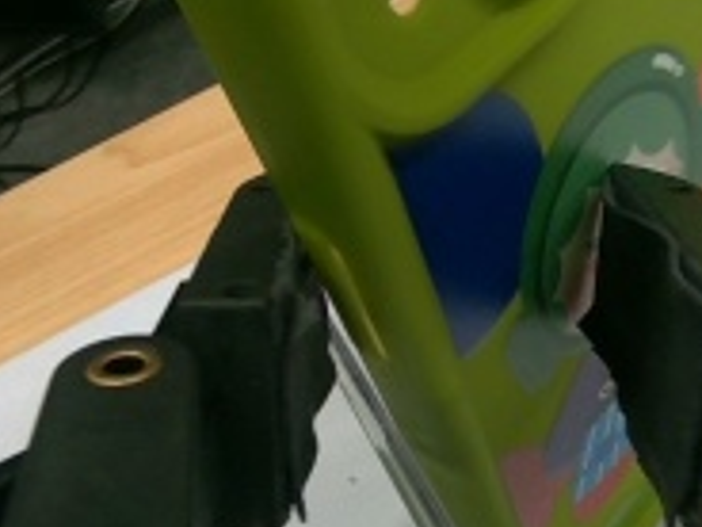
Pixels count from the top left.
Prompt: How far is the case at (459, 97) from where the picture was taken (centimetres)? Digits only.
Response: 8.5

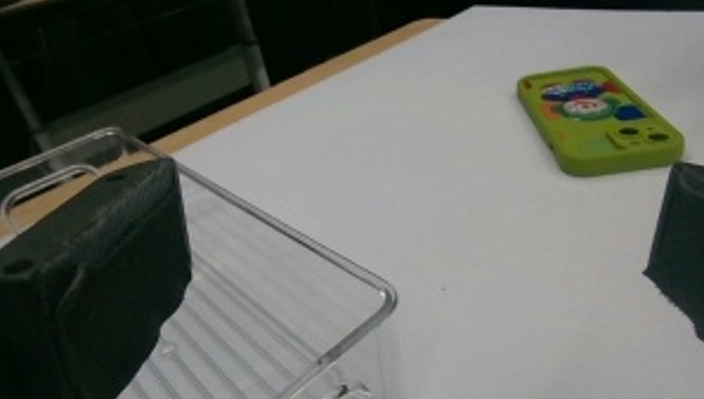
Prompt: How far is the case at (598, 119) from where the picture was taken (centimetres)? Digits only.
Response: 34.5

